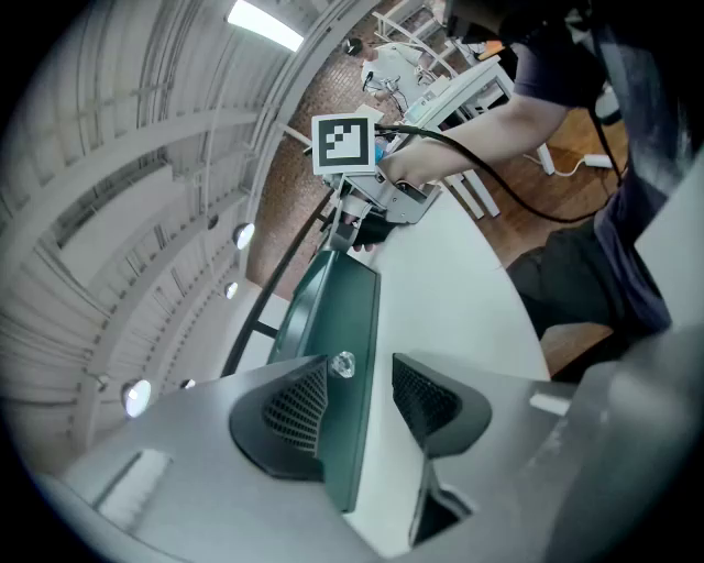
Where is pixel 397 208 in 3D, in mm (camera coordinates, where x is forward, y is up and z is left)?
(186, 86, -51)

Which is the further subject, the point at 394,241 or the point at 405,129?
the point at 394,241

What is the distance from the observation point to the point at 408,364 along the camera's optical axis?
3.19 inches

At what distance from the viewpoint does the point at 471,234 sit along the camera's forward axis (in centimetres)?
12.0

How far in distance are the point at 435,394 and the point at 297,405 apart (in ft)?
0.200

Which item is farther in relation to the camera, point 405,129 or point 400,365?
point 405,129

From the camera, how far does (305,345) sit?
126mm

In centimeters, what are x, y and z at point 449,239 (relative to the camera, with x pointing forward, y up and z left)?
(14.2, 3.9, -8.9)

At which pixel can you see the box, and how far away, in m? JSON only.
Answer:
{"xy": [343, 320], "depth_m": 0.159}

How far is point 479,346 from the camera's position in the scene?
0.266 ft

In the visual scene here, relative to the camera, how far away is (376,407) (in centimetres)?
12.7

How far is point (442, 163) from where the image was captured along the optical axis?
0.172 m

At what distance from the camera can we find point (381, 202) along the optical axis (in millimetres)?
168

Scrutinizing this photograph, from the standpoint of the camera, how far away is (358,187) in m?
0.155

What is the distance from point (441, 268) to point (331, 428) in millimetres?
161

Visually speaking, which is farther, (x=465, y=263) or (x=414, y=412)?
(x=465, y=263)

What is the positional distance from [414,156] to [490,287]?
0.579ft

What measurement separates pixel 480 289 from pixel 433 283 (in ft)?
0.148
